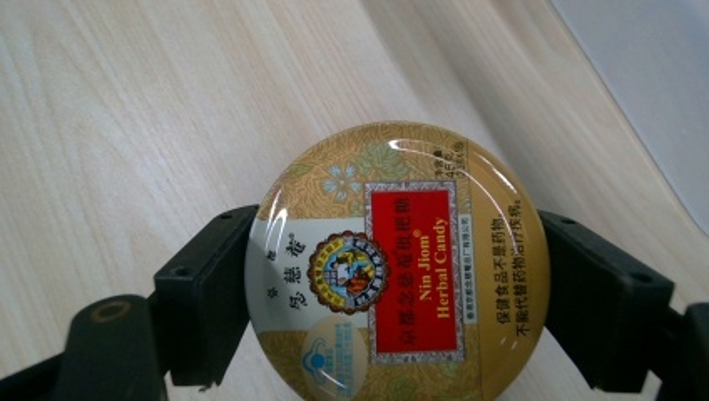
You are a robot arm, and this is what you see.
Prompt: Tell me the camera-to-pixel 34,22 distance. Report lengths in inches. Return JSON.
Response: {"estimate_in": 5.1}

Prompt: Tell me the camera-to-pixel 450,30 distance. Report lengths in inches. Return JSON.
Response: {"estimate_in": 5.2}

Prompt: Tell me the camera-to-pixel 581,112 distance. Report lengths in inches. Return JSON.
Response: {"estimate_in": 5.0}

